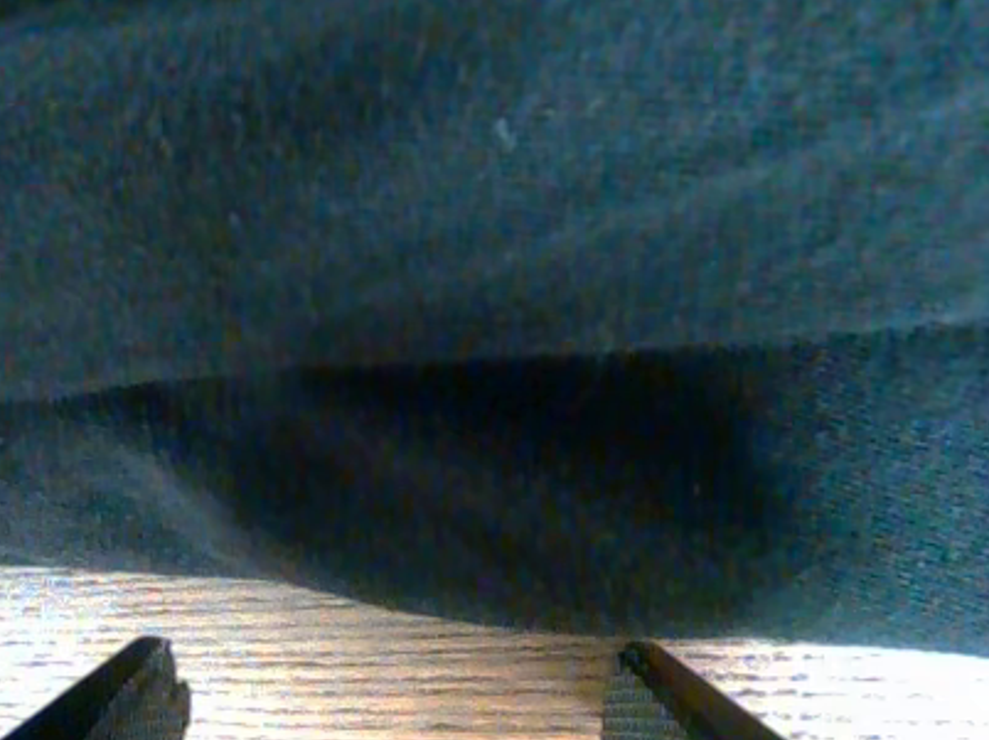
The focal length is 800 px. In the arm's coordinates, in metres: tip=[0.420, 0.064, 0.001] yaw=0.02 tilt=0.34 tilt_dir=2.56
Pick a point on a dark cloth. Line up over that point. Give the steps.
Dark cloth: at (537, 288)
Where the gripper would land: (413, 634)
Error right in the picture ≈ 0.017 m
Error up in the picture ≈ 0.049 m
Picture right, in the arm's axes = (cos(yaw), sin(yaw)) = (cos(0.02), sin(0.02)) = (1.000, 0.020)
Picture up, in the arm's axes = (-sin(yaw), cos(yaw)) = (-0.020, 1.000)
Move = error right × picture right + error up × picture up = 0.017 × (1.000, 0.020) + 0.049 × (-0.020, 1.000) = (0.016, 0.049) m
Goal = tip + move = (0.420, 0.064) + (0.016, 0.049) = (0.436, 0.113) m
Length of the move = √(0.016² + 0.049²) = 0.052 m
Lined up before moving (within 0.02 m)? 0.052 ≥ 0.02, so no
